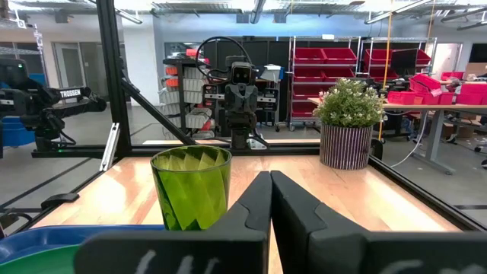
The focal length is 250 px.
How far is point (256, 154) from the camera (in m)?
0.767
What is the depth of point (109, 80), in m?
0.694
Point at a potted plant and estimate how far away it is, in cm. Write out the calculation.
Location: (348, 111)
Opposite edges: (331, 166), (358, 81)
Size in pixels = sqrt((358 - 331)**2 + (166 - 81)**2) = 89 px
Actual size ~ 23.1 cm
Depth = focal length * actual size / size in pixels = 250 * 23.1 / 89 = 64.9 cm
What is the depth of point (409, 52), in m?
3.496
